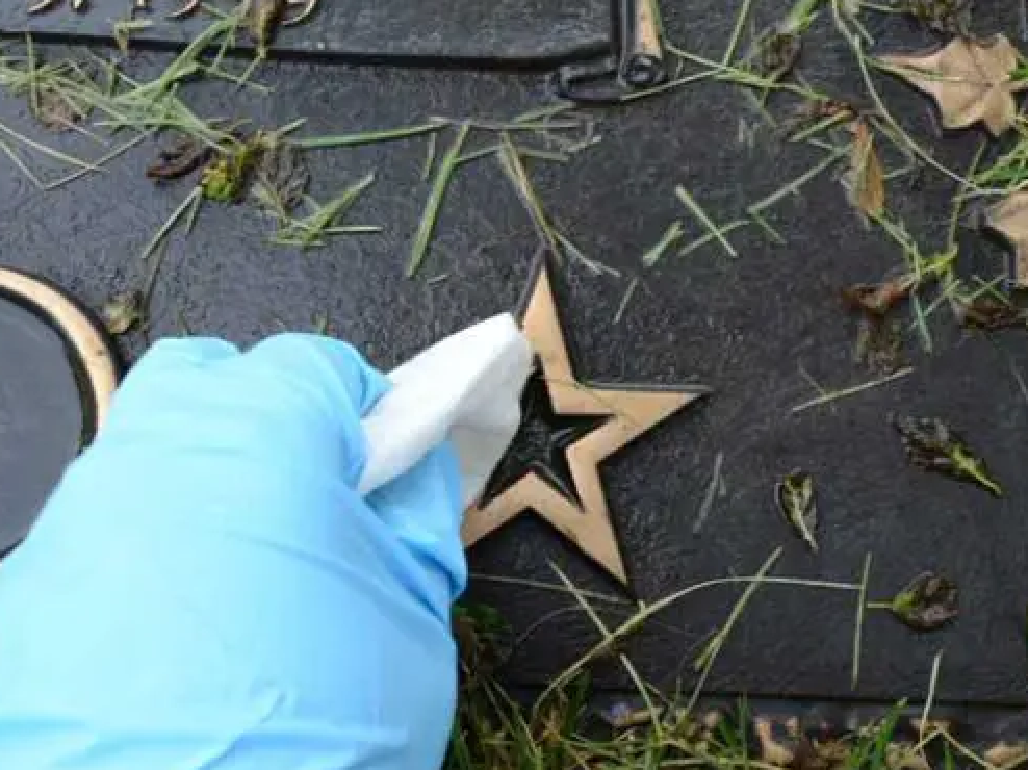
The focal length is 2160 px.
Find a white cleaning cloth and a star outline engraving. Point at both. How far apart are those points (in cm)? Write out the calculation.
White cleaning cloth: pixel (452, 404), depth ≈ 42.2 cm
Star outline engraving: pixel (581, 450), depth ≈ 46.6 cm
Gap in the image plane ≈ 2.7 cm
Depth gap = 46.6 - 42.2 = 4.4 cm
Straight-line distance = √(gap in the image plane² + depth gap²) = √(2.7² + 4.4²) = 5.2 cm
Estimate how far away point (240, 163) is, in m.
0.469
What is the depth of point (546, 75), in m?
0.477
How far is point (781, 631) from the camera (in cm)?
46.9
